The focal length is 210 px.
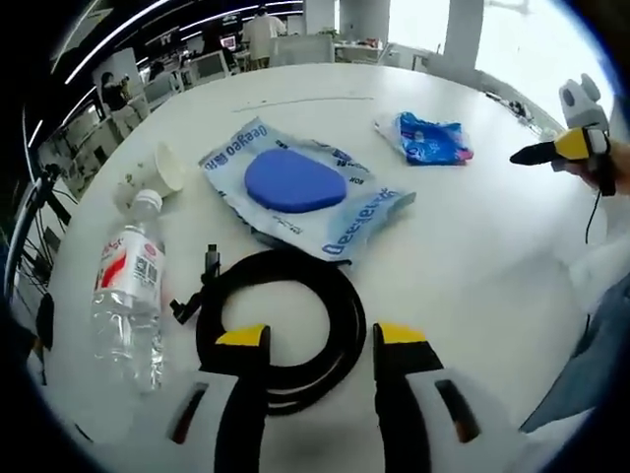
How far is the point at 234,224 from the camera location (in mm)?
171

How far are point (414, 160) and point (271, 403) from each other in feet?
0.880

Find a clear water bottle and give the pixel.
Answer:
[130,296]

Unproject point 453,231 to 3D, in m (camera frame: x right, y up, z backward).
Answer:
(0.122, 0.003, -0.165)

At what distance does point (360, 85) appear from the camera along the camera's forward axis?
0.438 meters

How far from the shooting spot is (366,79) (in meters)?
0.496

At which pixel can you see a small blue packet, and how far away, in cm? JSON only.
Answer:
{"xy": [426, 138], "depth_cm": 24.4}

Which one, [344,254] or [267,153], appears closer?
[344,254]

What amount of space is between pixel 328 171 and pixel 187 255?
152 millimetres

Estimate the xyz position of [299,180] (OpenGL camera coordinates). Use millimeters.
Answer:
(-20, 49, -187)

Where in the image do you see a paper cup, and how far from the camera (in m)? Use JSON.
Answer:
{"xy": [153, 175], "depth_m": 0.151}

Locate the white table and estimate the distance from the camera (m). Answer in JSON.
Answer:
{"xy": [472, 236], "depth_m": 0.161}

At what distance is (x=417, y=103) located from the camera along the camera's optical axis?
1.221ft

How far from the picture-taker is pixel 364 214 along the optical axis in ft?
0.489

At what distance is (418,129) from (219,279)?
29.2 cm

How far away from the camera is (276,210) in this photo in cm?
16.9

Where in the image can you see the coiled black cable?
(281, 325)

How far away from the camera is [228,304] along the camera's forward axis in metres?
0.131

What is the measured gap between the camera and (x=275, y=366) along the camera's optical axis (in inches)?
4.18

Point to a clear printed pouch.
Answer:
(364, 219)

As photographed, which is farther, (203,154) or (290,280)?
(203,154)

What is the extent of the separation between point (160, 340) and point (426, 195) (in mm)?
275

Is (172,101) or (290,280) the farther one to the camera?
(172,101)
